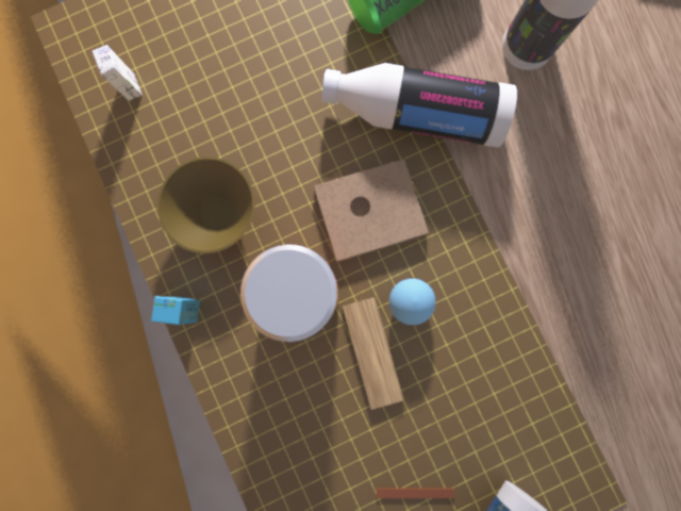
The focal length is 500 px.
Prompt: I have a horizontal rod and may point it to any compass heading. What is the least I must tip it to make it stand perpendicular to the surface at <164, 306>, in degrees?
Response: 90

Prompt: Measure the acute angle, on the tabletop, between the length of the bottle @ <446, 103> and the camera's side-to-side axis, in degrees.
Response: 10

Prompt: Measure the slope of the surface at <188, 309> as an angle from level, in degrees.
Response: 90

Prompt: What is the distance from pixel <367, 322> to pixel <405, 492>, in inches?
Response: 6.4

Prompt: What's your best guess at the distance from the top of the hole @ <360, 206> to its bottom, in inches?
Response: 0.4

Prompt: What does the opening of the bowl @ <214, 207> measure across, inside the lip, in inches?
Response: 3.3

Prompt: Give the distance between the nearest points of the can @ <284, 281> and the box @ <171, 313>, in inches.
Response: 2.4

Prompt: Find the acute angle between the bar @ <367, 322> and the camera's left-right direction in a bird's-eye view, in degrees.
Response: 74

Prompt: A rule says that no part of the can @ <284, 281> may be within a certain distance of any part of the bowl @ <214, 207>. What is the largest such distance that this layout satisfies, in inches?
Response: 1.4

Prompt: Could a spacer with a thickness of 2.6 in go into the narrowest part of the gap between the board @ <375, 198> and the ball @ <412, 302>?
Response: Nope

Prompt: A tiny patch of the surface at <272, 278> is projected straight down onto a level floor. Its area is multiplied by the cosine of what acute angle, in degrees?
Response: 0

